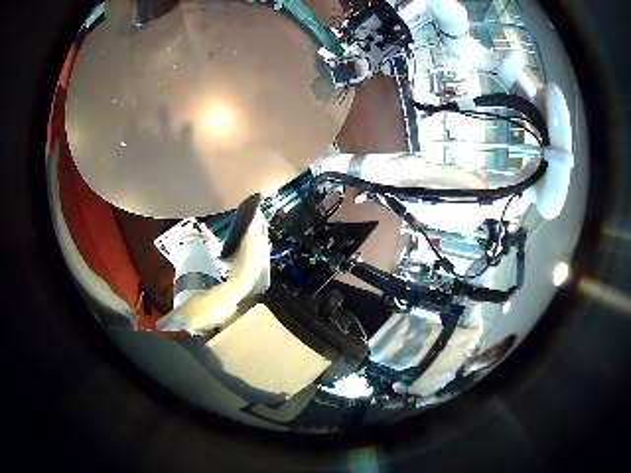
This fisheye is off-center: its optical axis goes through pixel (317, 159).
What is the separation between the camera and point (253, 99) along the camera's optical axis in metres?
0.267

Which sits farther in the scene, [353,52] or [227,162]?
[353,52]

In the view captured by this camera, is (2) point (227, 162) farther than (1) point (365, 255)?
No

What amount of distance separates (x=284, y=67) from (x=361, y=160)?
0.941 ft

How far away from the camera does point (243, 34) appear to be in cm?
23.1

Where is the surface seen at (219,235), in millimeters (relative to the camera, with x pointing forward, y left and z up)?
(287, 231, -178)

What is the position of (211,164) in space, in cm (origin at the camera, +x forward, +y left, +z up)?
(22.7, 18.6, -0.8)

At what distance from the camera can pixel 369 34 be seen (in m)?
0.289

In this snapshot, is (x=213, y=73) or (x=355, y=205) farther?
(x=355, y=205)

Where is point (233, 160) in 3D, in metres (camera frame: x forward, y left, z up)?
(0.252, 0.155, -0.001)

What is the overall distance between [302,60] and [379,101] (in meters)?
2.157

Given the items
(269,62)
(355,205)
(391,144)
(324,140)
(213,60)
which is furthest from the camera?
(391,144)

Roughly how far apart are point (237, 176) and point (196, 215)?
10.9cm

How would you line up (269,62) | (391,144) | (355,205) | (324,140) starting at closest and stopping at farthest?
(269,62) → (324,140) → (355,205) → (391,144)

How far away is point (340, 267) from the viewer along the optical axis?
214 mm

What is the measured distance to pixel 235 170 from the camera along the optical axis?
0.256m

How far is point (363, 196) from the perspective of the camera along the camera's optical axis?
6.194 feet

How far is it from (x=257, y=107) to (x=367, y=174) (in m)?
0.279

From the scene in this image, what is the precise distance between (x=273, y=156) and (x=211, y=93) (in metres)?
0.171

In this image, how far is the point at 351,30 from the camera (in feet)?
0.905

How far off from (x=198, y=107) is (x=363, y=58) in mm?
379

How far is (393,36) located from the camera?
11.50 inches

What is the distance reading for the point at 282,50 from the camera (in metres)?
0.295
